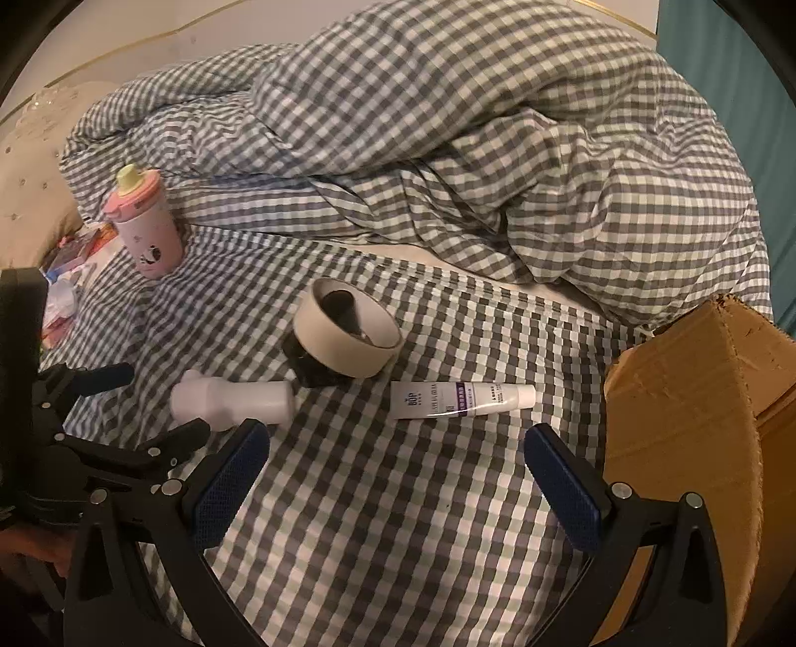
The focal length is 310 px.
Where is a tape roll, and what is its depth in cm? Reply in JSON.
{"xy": [354, 344], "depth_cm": 20.1}
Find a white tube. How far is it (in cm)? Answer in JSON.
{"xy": [410, 398], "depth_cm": 23.5}
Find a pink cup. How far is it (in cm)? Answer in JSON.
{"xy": [153, 248], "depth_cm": 30.0}
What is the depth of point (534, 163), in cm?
21.2
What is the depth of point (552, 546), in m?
0.162
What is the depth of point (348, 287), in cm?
25.9
